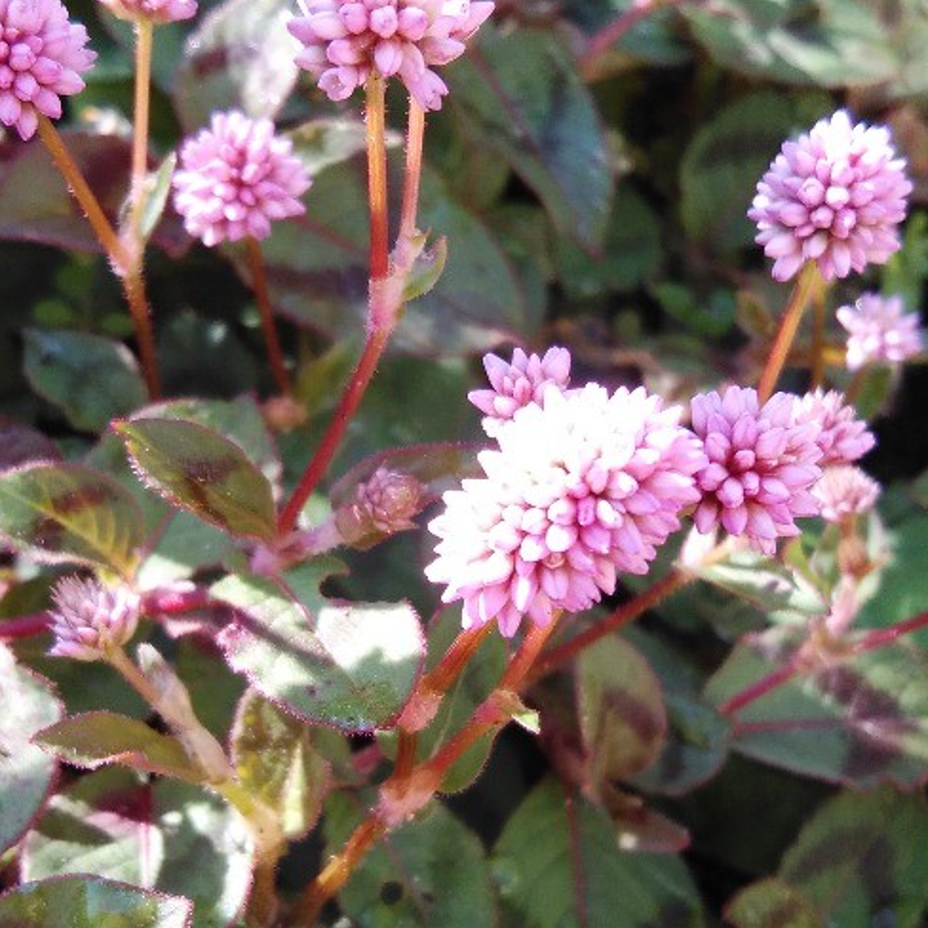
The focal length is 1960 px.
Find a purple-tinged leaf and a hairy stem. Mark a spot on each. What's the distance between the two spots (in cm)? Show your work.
Purple-tinged leaf: pixel (858, 715), depth ≈ 14.0 cm
Hairy stem: pixel (267, 316), depth ≈ 13.7 cm
Difference in the image plane ≈ 5.1 cm
Depth difference = 14.0 - 13.7 = 0.3 cm
Total distance = √(difference in the image plane² + depth difference²) = √(5.1² + 0.3²) = 5.1 cm
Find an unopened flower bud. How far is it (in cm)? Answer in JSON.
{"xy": [92, 618], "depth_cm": 11.1}
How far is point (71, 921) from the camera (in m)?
0.111
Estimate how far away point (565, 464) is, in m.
0.096
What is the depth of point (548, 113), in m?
0.154
